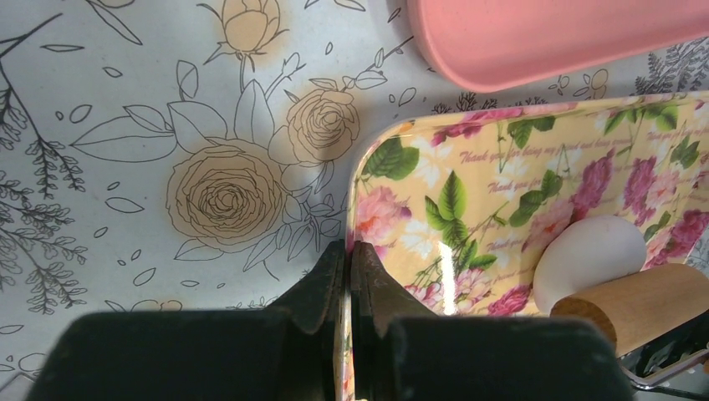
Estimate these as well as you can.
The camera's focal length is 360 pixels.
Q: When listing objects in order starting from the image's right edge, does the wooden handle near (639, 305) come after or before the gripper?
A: before
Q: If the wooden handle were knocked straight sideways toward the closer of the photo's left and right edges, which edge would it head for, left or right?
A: right
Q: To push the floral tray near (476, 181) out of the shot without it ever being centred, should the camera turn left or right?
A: left
